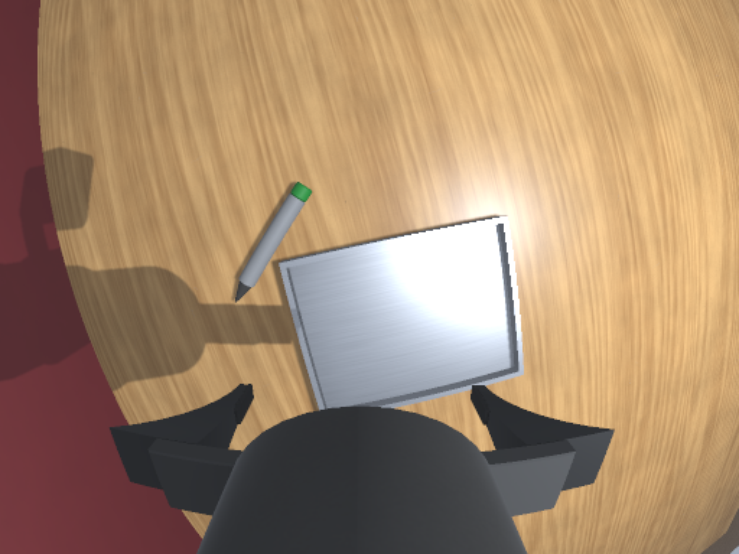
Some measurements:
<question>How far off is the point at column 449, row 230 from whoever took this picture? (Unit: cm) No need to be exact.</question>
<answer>23 centimeters.</answer>
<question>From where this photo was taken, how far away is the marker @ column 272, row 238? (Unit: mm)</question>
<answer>230 millimeters.</answer>
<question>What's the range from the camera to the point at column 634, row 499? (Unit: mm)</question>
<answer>317 millimeters.</answer>
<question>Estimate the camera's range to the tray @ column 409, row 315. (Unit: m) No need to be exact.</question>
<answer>0.25 meters.</answer>
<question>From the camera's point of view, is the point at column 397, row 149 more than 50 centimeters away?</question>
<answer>No.</answer>
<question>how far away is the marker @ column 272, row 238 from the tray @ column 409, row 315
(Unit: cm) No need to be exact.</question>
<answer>11 centimeters.</answer>
